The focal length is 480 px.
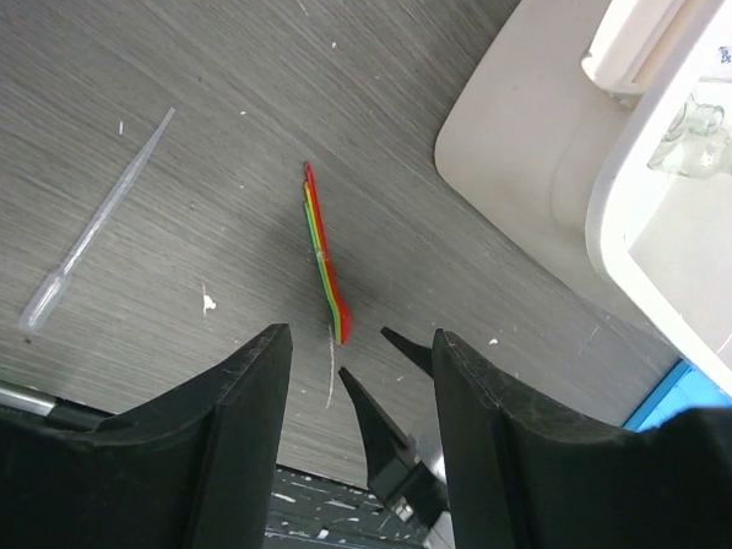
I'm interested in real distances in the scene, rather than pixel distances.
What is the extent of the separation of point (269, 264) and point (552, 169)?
193mm

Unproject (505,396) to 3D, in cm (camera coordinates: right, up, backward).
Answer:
(2.7, -2.3, -9.1)

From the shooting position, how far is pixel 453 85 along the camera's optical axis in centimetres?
35.4

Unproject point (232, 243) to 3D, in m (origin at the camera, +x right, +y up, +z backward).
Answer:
(-0.089, 0.021, -0.321)

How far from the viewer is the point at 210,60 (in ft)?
0.91

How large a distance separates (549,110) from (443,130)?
102mm

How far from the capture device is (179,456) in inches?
2.39

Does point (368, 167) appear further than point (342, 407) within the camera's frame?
No

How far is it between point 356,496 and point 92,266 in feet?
1.06

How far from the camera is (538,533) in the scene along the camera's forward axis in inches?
2.50

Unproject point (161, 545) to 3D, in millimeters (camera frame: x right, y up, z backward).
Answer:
(-27, -36, -62)

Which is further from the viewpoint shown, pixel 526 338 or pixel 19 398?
pixel 526 338

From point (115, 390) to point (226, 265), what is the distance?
112 millimetres

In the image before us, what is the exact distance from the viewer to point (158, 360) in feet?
1.07

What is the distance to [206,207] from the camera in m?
0.31

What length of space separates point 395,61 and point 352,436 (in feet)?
1.02

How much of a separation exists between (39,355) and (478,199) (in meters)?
0.31

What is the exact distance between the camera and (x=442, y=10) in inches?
13.01

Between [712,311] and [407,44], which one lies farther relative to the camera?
[712,311]

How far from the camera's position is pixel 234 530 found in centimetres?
8.6

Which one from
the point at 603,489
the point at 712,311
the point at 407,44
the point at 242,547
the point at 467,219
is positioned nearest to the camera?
the point at 603,489

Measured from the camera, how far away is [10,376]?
0.29 metres

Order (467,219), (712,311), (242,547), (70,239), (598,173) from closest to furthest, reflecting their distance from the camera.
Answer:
(242,547)
(598,173)
(70,239)
(467,219)
(712,311)
